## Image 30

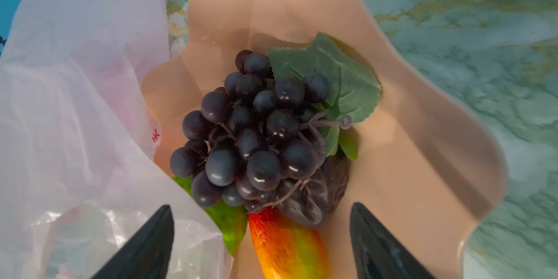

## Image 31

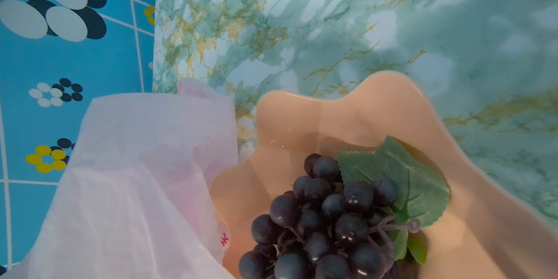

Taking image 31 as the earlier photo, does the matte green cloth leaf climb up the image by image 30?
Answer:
Yes
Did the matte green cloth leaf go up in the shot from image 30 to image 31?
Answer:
No
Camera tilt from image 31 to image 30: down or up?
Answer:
Down
